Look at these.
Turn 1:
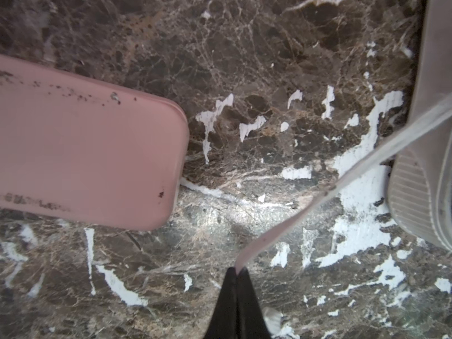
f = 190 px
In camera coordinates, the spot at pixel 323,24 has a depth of 11.5 cm.
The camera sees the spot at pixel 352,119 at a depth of 13.2 cm.
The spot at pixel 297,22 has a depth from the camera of 11.4 cm.
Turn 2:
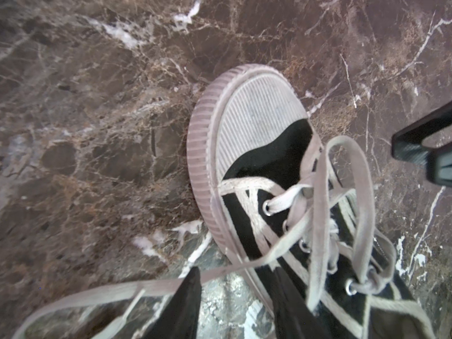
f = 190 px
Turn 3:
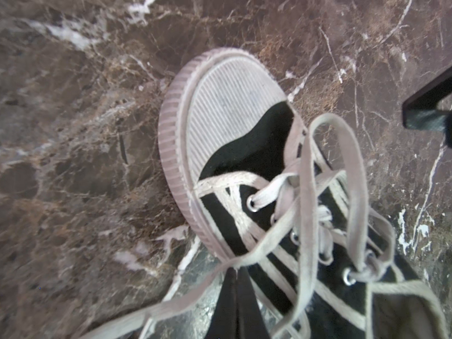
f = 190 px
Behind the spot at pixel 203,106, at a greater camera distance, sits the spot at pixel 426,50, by 15.5 cm.
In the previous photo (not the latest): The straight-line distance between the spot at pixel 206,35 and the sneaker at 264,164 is 10.2 cm.
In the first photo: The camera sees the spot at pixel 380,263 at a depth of 16.9 cm.
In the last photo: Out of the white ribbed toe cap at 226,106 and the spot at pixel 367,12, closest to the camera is the white ribbed toe cap at 226,106.
